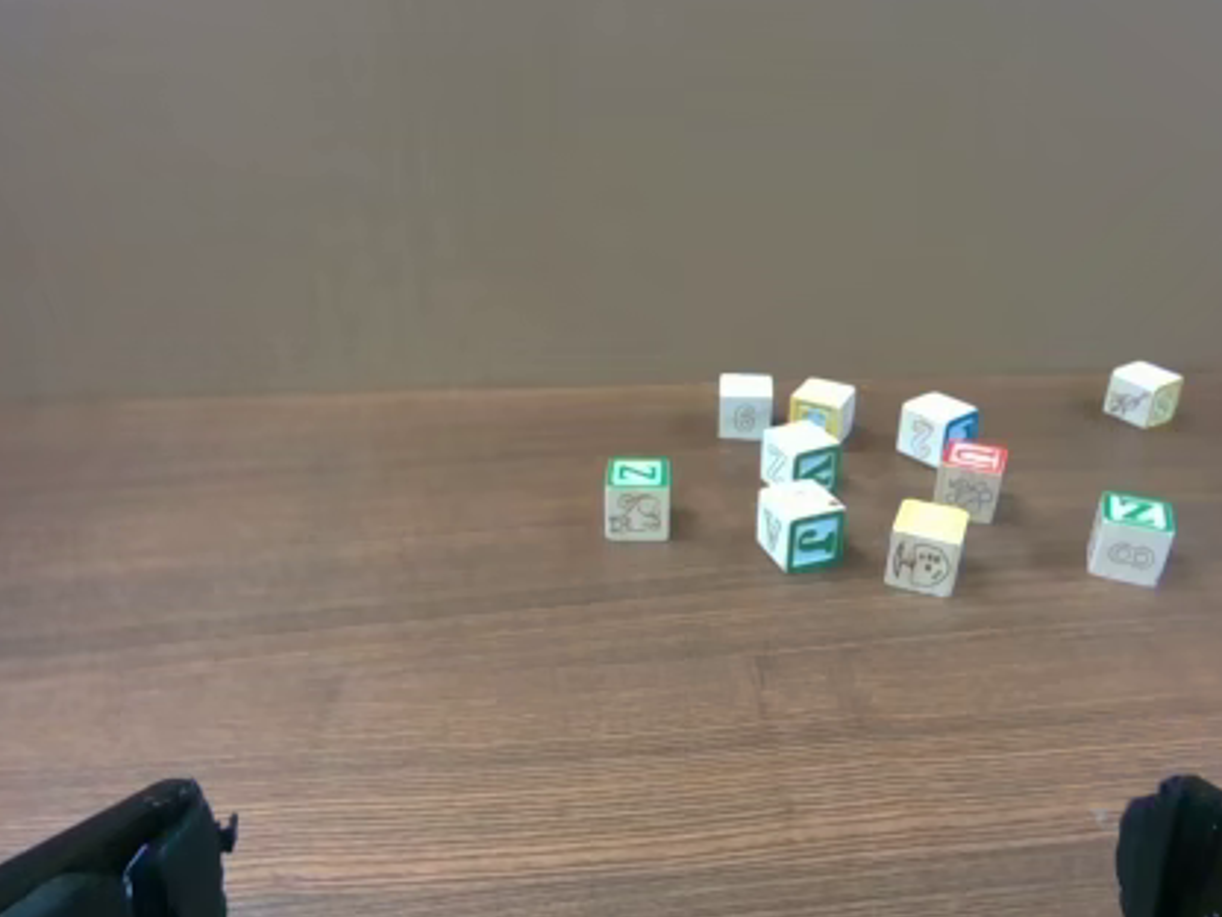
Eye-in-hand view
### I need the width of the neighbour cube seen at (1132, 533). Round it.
3 centimetres

